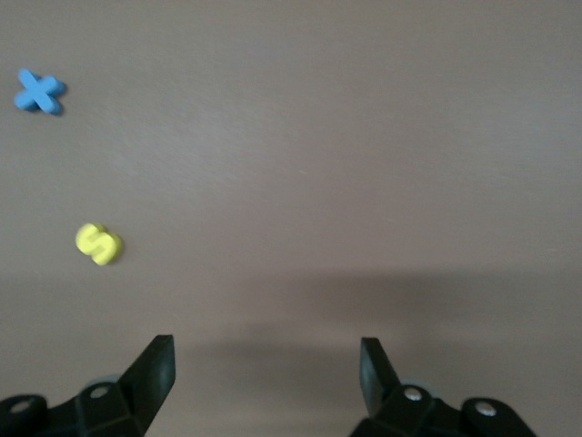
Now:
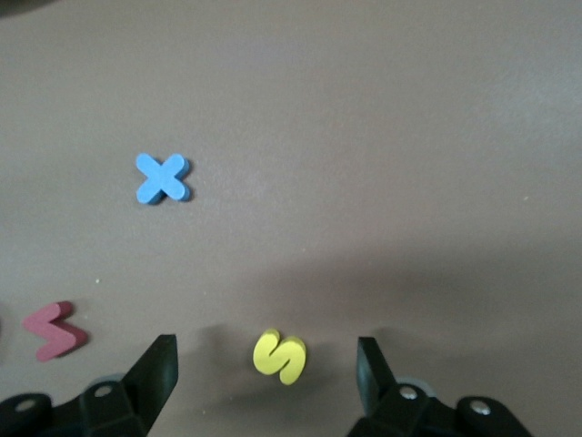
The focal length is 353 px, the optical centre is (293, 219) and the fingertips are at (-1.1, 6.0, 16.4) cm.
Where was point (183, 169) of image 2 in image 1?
[56, 89]
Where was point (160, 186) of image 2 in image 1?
[34, 98]
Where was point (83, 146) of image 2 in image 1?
out of view
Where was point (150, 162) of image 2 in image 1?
[30, 77]
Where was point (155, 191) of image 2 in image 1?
[30, 101]
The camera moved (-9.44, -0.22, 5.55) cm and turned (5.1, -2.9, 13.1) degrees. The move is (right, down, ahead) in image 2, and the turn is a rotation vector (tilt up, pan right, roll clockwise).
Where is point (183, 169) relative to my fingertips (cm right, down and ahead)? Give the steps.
In image 1: (56, 89)
Lens distortion: small
Without the rotation = (56, 89) rotated by (-5.1, 2.9, -13.1) degrees = (67, 178)
Shift in x = 67 − 183 = -116 px
Pixels from centre = 67 − 293 = -226 px
Depth = (focal length × move right − pixels from centre × move ahead) / shift = (353 × (-9.44) − (-226) × 5.55) / (-116) = (-3332.32 − (-1254.3)) / (-116) = -2078.02 / (-116) = 17.9 cm
Right of the camera = (x − centre x) × depth / focal length = (183 − 293) × 17.9 / 353 = -5.6 cm
Down from the camera = (y − centre y) × depth / focal length = (169 − 219) × 17.9 / 353 = -2.5 cm
Offset = (right, down, depth) − fingertips = (-5.6, -2.5, 17.9) − (-1.1, 6.0, 16.4) = (-4.5, -8.5, 1.5) cm
Between the fingers? no
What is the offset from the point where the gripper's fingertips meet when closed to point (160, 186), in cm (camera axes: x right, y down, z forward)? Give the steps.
In image 1: (34, 98)
Lens distortion: small
Without the rotation = (34, 98) rotated by (-5.1, 2.9, -13.1) degrees = (49, 191)
Shift in x = 49 − 160 = -111 px
Pixels from centre = 49 − 293 = -244 px
Depth = (focal length × move right − pixels from centre × move ahead) / shift = (353 × (-9.44) − (-244) × 5.55) / (-111) = (-3332.32 − (-1354.2)) / (-111) = -1978.12 / (-111) = 17.8 cm
Right of the camera = (x − centre x) × depth / focal length = (160 − 293) × 17.8 / 353 = -6.7 cm
Down from the camera = (y − centre y) × depth / focal length = (186 − 219) × 17.8 / 353 = -1.7 cm
Offset = (right, down, depth) − fingertips = (-6.7, -1.7, 17.8) − (-1.1, 6.0, 16.4) = (-5.6, -7.7, 1.4) cm
Between the fingers? no
